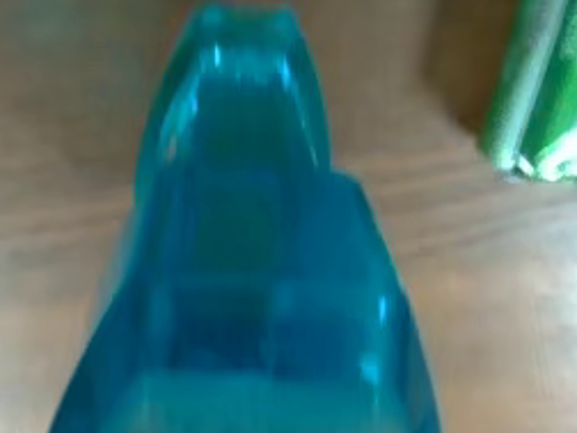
**is the point at (83, 131) more distant from the lens than the point at (536, 26)
A: No
B: Yes**
B

**Quick one: the point at (410, 227) nearer the lens than the point at (468, 10)?
A: Yes
B: No**
B

**Camera distance of the point at (351, 21)?
A: 40 centimetres
B: 18 centimetres
C: 195 centimetres
D: 89 centimetres**
B

**Estimate the camera's range to the point at (449, 37).
A: 19 centimetres
B: 13 centimetres**
A

**What depth would a depth sensor at the camera report for the point at (367, 193)?
A: 21 centimetres
B: 14 centimetres**
A

**If you measured straight from the point at (367, 193) to the point at (449, 37) with a ruler, what would you get?
A: 21 centimetres
B: 10 centimetres
C: 5 centimetres
D: 2 centimetres**
C

